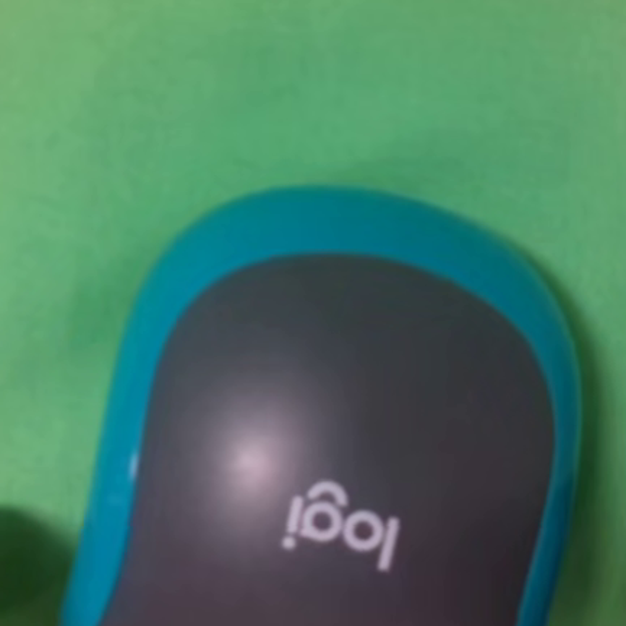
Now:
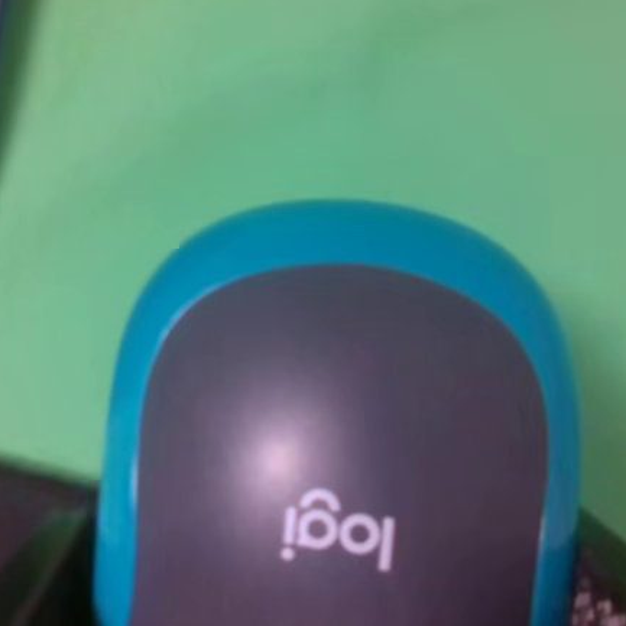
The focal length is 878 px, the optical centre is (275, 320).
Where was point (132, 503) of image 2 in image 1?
moved
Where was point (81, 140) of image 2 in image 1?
out of view
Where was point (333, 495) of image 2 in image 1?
moved
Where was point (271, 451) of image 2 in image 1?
moved
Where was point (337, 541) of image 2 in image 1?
moved
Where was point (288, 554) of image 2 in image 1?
moved
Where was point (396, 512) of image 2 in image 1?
moved
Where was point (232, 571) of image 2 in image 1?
moved
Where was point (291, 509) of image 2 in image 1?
moved
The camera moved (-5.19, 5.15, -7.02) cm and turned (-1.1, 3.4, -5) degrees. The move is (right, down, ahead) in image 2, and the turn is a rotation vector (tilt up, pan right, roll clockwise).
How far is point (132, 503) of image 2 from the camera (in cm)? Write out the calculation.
In image 1: it moved, so can't triangulate
Depth by eye ≈ 9.8 cm
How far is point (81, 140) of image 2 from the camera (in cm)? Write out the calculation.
In image 1: out of view, so can't triangulate
Depth by eye ≈ 19.2 cm
